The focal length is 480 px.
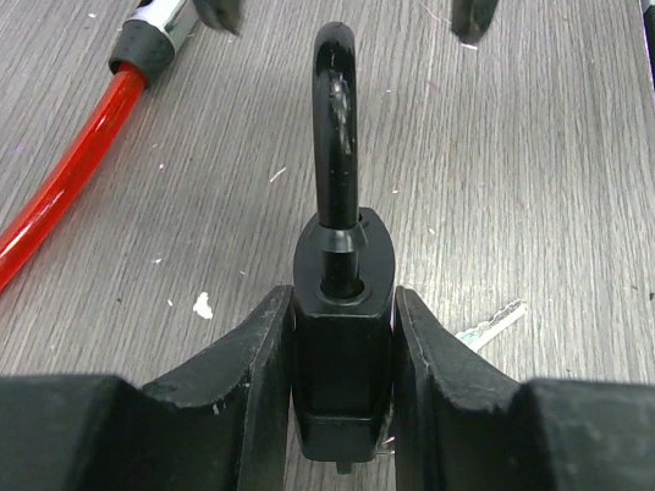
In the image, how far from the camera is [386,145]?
217mm

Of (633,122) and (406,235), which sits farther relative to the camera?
(633,122)

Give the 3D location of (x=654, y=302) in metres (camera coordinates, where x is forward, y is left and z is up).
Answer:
(0.187, -0.132, -0.023)

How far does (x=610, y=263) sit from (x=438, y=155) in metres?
0.086

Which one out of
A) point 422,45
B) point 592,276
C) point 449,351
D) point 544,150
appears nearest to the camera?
point 449,351

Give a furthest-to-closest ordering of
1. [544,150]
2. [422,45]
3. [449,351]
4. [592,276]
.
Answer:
[422,45]
[544,150]
[592,276]
[449,351]

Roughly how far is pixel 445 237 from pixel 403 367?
0.121m

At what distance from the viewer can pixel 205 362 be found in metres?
0.082

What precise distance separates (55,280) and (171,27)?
122mm

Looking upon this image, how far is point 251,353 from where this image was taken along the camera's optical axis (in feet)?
0.293

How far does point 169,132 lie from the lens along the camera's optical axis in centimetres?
21.8

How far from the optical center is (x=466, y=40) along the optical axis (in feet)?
0.298

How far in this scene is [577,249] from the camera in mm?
196

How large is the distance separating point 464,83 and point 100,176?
0.174m

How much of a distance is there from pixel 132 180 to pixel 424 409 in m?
0.200

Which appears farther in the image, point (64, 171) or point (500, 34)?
point (500, 34)

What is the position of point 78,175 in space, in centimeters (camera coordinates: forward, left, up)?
(19.6, 10.0, 2.8)

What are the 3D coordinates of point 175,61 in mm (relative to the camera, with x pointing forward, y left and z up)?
(236, 74, 90)

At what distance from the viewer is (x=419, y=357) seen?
0.090 m

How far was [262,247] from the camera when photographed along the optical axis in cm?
19.5

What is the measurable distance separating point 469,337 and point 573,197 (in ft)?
0.274

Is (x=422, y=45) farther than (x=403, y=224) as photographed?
Yes

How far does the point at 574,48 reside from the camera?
244mm
